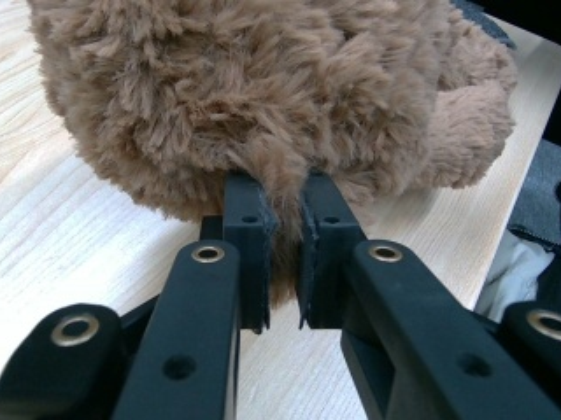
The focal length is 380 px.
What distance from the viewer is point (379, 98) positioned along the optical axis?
105 mm

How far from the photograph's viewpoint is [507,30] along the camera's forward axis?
1.433 feet

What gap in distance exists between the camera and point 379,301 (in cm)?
6.8

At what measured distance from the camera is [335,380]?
0.591 ft

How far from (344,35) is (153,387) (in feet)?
0.304

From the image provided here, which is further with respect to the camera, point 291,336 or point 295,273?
point 291,336

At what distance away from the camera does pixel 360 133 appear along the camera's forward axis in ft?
0.363

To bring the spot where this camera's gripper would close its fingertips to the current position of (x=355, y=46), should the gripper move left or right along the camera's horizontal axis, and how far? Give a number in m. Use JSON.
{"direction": "right", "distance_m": 0.023}

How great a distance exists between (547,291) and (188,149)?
0.326 meters

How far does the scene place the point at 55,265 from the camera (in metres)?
0.183

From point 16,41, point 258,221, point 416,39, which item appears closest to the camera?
point 258,221

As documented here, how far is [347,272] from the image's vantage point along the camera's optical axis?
0.084 m

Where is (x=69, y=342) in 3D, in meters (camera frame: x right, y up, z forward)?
(-0.032, -0.020, 0.055)

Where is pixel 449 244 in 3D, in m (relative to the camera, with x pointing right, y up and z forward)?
(0.103, -0.021, 0.242)

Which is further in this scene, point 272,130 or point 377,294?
point 272,130

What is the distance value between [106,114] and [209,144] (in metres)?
0.029

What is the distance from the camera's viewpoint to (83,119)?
99 mm

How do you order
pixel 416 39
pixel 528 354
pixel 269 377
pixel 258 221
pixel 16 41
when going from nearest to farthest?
pixel 528 354 < pixel 258 221 < pixel 416 39 < pixel 269 377 < pixel 16 41

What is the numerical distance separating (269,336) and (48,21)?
154 mm

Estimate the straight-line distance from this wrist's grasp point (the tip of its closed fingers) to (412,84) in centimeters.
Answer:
5.0

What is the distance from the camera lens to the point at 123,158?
10.4 cm

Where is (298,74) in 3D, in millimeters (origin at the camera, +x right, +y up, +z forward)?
(4, 35, 98)

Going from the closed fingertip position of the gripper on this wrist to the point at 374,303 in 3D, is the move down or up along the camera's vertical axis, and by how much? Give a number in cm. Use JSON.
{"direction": "down", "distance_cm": 2.1}

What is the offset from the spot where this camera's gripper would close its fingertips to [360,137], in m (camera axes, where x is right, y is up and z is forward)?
(0.027, 0.016, 0.004)

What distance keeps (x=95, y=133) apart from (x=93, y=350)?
68 mm

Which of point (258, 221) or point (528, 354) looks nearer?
point (528, 354)

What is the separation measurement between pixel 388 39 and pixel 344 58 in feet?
0.048
